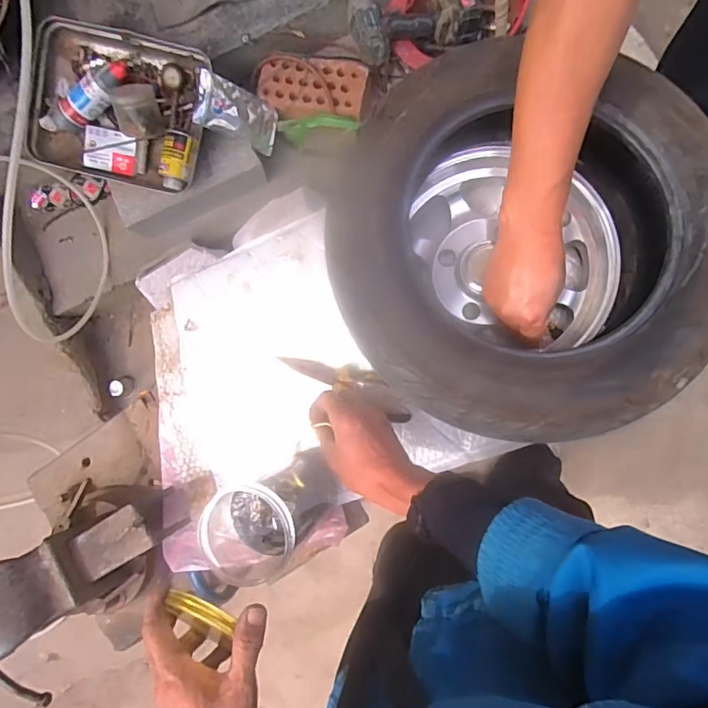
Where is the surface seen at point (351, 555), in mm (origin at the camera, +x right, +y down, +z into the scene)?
(-6, 595, 1464)

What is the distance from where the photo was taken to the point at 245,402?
2.252 ft

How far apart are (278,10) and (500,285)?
35.20 inches

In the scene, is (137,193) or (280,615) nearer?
(137,193)

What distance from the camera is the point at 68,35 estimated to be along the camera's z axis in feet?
3.28

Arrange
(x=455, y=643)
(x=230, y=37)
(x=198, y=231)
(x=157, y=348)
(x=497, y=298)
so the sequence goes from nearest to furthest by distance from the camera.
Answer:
(x=455, y=643) → (x=497, y=298) → (x=157, y=348) → (x=230, y=37) → (x=198, y=231)

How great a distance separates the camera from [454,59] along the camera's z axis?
497 millimetres

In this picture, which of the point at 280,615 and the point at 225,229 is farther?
the point at 280,615

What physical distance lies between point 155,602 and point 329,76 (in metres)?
1.03

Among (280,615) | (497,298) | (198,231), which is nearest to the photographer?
(497,298)

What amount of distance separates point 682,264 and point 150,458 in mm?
686

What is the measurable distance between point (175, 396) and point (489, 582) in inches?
18.97

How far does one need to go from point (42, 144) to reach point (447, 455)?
41.05 inches

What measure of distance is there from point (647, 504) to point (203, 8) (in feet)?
5.07

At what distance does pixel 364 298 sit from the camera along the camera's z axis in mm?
474

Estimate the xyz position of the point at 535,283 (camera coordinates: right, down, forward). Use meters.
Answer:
(0.175, -0.068, 0.478)

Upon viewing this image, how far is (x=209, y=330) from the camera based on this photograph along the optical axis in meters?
0.69

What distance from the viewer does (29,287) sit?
1.16 meters

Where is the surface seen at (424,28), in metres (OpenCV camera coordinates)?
(0.138, -0.636, 0.969)

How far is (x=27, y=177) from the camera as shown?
1187 millimetres

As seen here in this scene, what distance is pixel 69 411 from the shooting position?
4.073ft

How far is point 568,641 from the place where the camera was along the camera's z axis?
0.32 metres

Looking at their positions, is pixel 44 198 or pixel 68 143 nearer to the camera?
pixel 68 143
